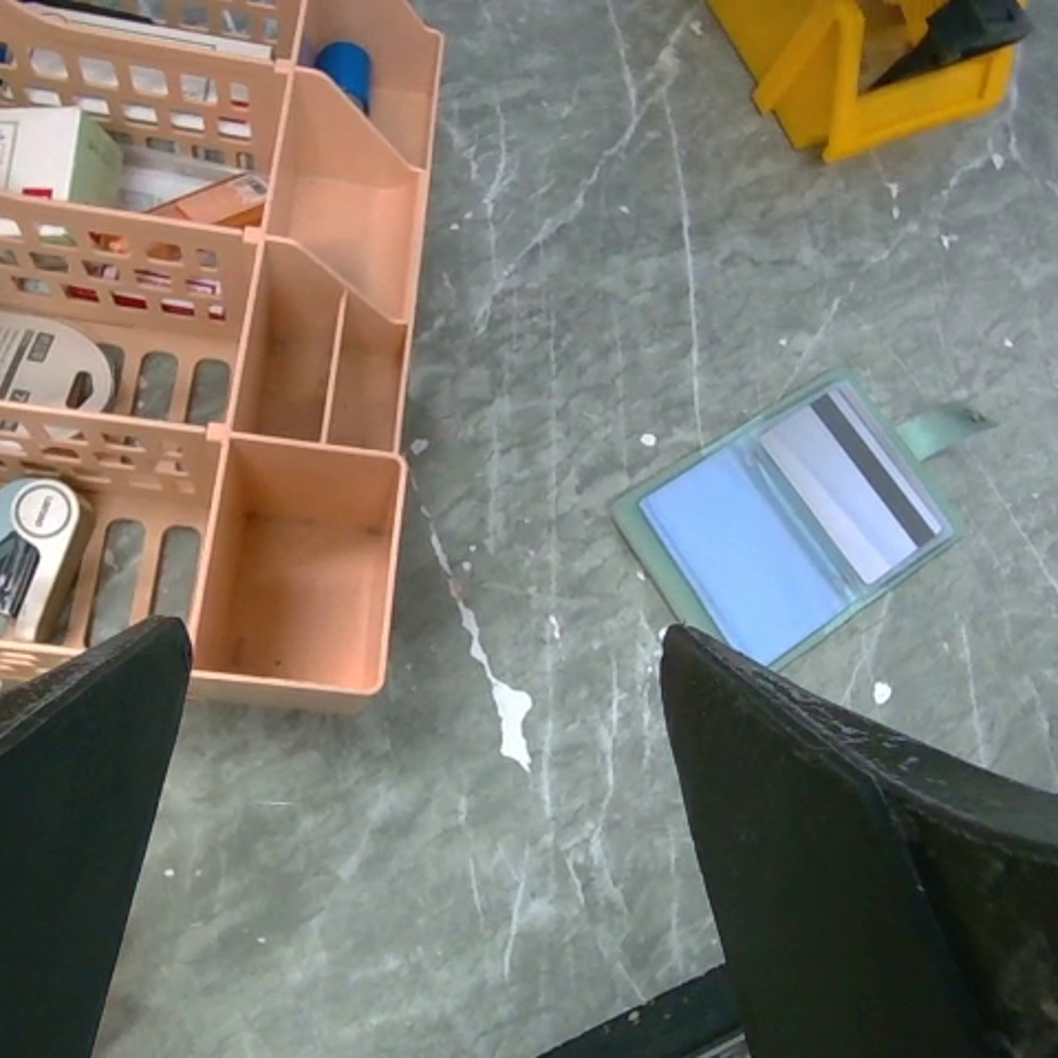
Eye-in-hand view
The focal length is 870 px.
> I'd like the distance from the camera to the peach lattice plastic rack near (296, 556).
That's 374 mm.
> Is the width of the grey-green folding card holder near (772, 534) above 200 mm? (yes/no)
No.
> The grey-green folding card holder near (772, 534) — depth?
I'd estimate 405 mm.
